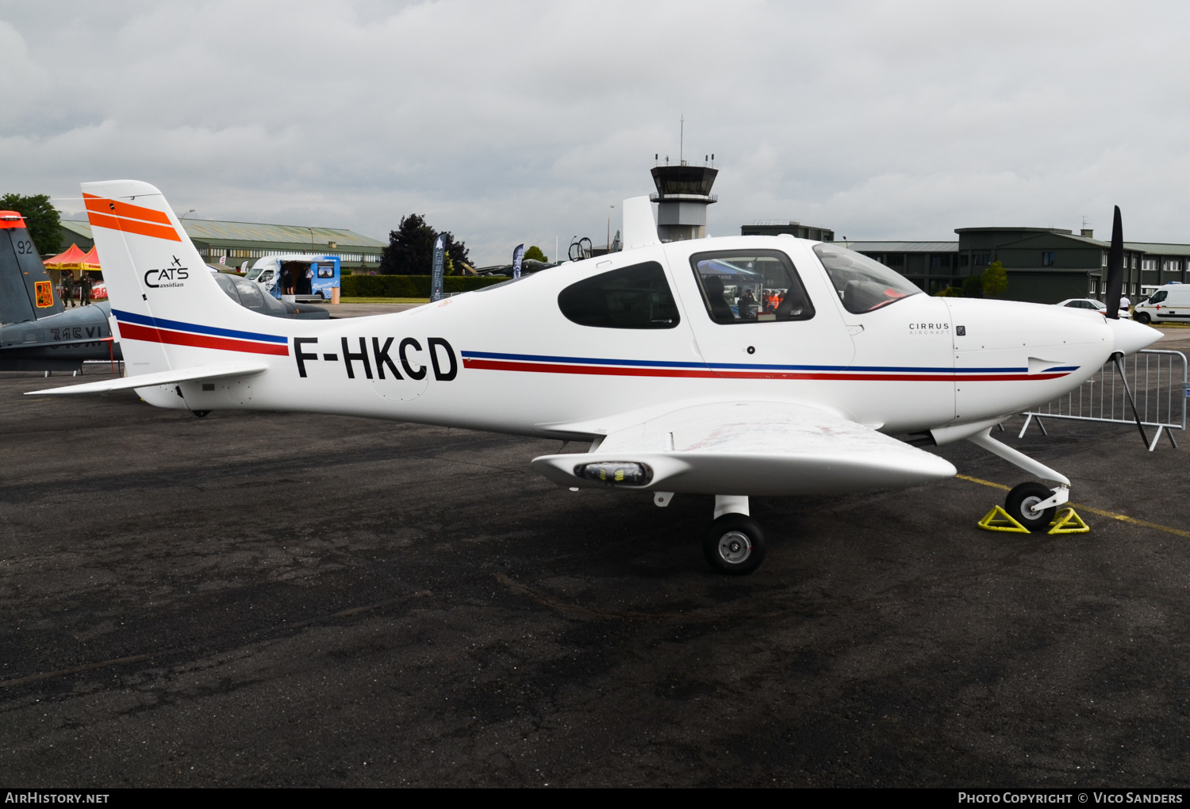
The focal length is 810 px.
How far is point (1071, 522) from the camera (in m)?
6.79
